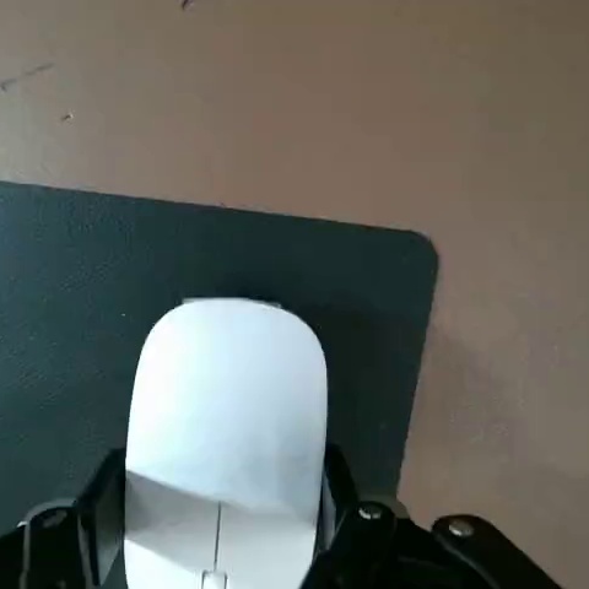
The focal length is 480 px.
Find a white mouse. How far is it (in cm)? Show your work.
Position in the image: (223, 463)
Opposite edges: (128, 442), (324, 445)
Size in the image = √((324 − 128)² + (445 − 442)²) = 196 px
Actual size ≈ 5.5 cm
Distance = focal length × actual size ÷ size in the image = 480 × 5.5 ÷ 196 = 13.5 cm
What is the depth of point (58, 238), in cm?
16.4
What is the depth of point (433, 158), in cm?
15.5
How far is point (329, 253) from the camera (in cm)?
16.0
